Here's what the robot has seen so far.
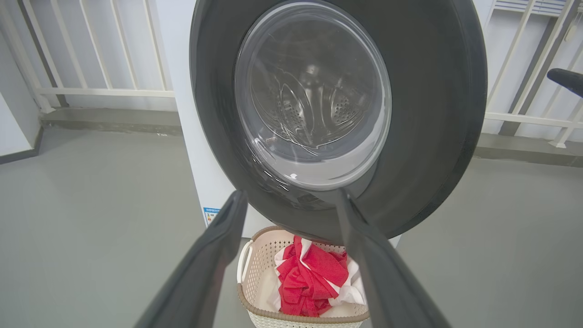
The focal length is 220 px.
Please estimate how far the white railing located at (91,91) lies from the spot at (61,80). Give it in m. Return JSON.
{"estimate_m": 0.231}

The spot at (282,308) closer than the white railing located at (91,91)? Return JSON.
{"estimate": true}

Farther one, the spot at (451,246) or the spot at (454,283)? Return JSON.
{"estimate": "spot at (451,246)"}

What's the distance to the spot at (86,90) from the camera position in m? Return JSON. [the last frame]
{"estimate_m": 1.383}

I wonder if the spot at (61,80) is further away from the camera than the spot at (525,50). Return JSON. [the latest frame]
{"estimate": true}

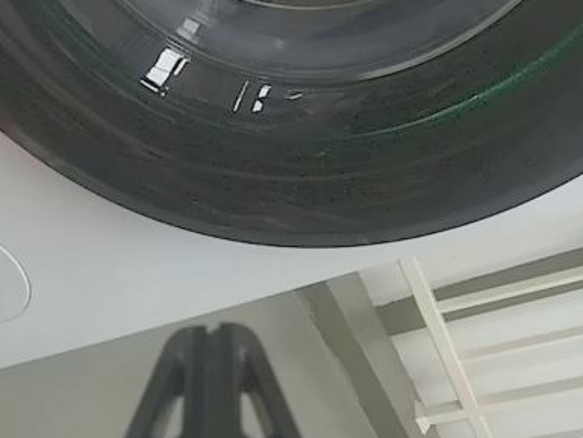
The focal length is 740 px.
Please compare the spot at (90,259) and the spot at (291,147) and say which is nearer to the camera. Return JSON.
{"estimate": "spot at (291,147)"}

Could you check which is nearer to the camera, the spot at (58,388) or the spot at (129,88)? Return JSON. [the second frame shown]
{"estimate": "spot at (129,88)"}

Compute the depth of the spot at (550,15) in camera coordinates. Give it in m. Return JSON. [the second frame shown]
{"estimate_m": 0.396}

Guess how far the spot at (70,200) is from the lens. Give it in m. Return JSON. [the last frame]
{"estimate_m": 0.515}

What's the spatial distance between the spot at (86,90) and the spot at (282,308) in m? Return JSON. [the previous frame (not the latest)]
{"estimate_m": 1.827}

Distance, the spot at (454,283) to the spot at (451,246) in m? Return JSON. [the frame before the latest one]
{"estimate_m": 0.147}

